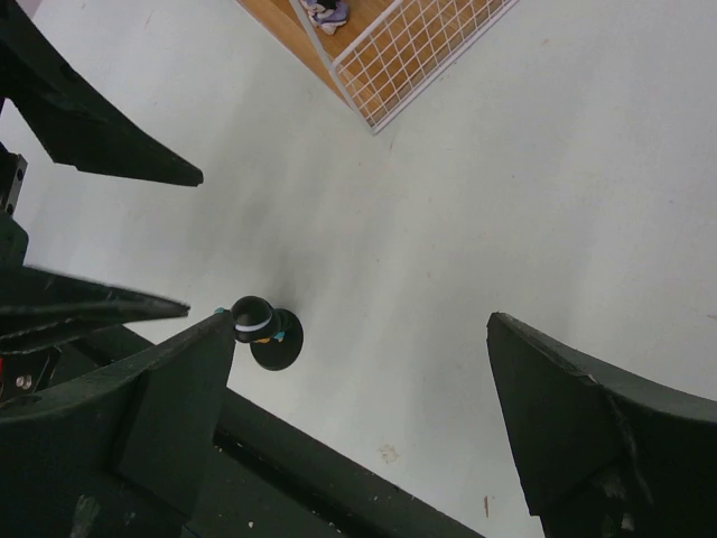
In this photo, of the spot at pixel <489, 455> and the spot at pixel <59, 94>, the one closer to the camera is the spot at pixel <59, 94>.
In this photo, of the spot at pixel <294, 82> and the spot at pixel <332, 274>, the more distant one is the spot at pixel <294, 82>.
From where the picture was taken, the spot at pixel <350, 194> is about 34.1 centimetres away.
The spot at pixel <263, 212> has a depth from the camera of 36.9 centimetres.
